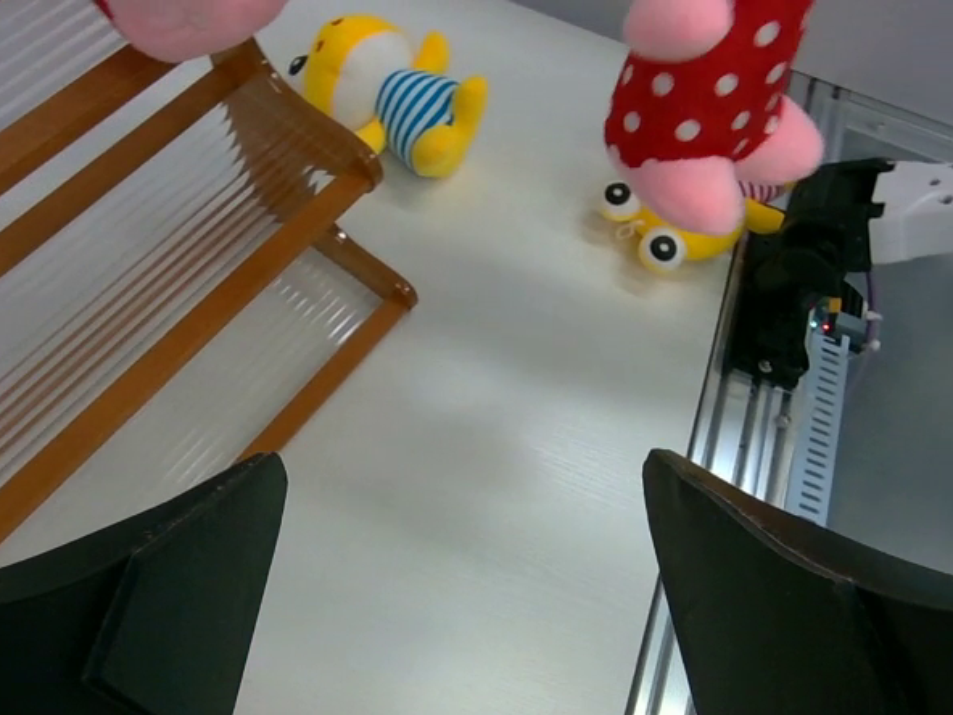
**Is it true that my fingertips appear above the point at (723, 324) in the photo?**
no

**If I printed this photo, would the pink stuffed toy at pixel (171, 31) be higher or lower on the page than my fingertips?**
higher

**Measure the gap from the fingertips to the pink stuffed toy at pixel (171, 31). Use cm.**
21.9 cm

